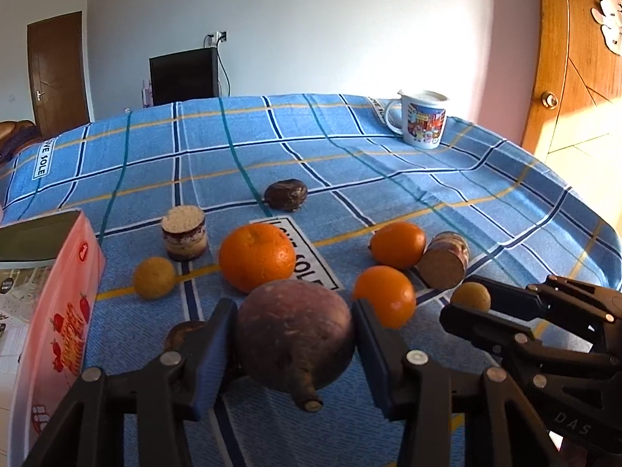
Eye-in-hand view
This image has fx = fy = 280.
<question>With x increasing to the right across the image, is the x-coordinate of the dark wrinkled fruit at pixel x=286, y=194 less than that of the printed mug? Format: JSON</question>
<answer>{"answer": "yes"}</answer>
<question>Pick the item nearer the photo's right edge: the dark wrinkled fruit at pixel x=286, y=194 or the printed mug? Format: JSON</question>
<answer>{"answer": "the printed mug"}</answer>
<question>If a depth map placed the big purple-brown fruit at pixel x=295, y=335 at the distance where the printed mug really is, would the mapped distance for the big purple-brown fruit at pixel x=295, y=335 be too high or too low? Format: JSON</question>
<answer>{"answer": "too high"}</answer>
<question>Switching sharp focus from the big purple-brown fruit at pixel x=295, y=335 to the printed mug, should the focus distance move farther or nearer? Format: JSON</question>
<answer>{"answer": "farther"}</answer>
